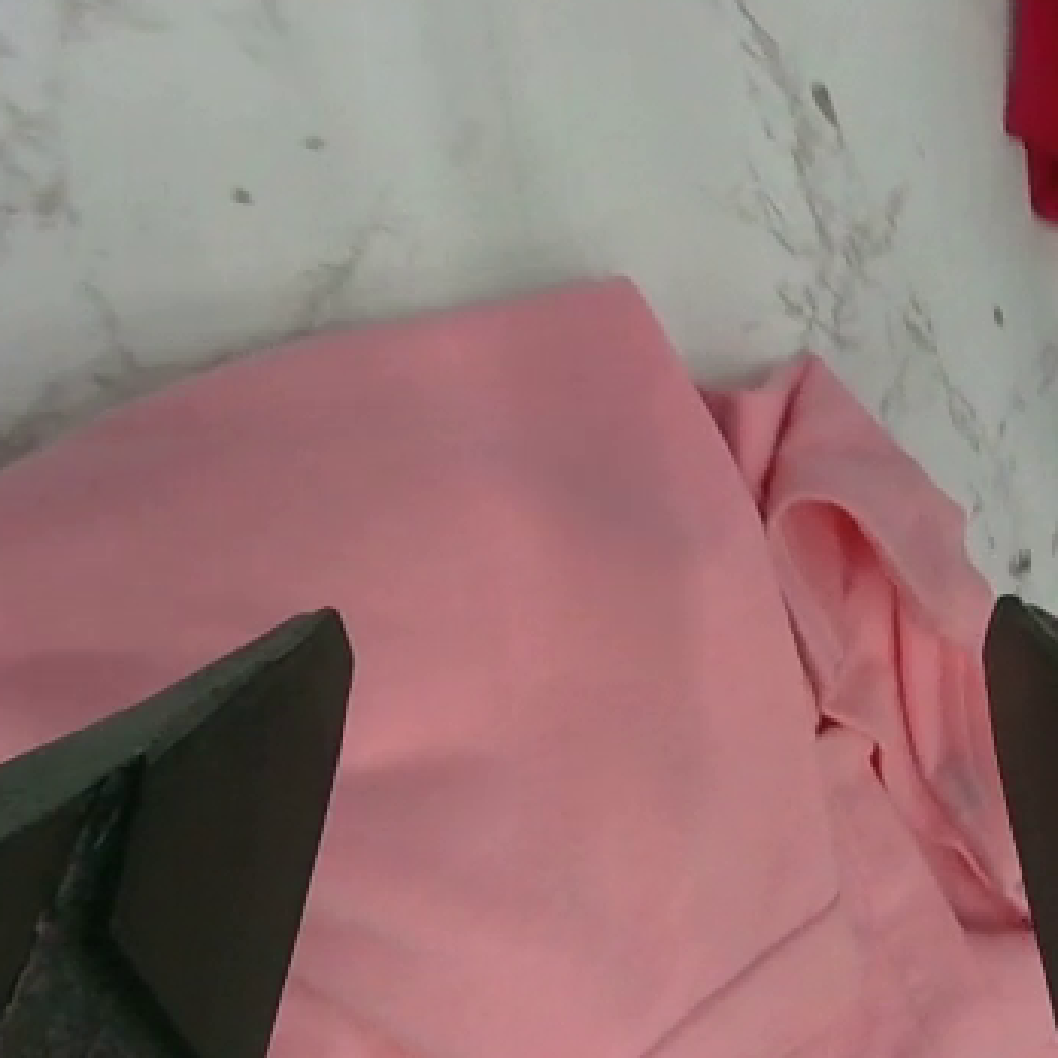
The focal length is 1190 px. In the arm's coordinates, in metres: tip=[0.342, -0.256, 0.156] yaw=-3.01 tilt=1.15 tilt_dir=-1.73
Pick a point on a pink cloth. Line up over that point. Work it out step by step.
Pink cloth: at (668, 920)
Spot straight below the gripper: (329, 674)
Error right in the picture ≈ 0.074 m
Error up in the picture ≈ -0.056 m
Picture right, in the arm's axes = (cos(yaw), sin(yaw)) = (cos(-3.01), sin(-3.01)) = (-0.991, -0.131)
Picture up, in the arm's axes = (-sin(yaw), cos(yaw)) = (0.131, -0.991)
Move = error right × picture right + error up × picture up = 0.074 × (-0.991, -0.131) + (-0.056) × (0.131, -0.991) = (-0.081, 0.046) m
New position = tip + move = (0.342, -0.256) + (-0.081, 0.046) = (0.261, -0.210) m
Distance to move = √((-0.081)² + 0.046²) = 0.093 m
Lined up to begin with (within 0.02 m)? 0.093 ≥ 0.02, so no
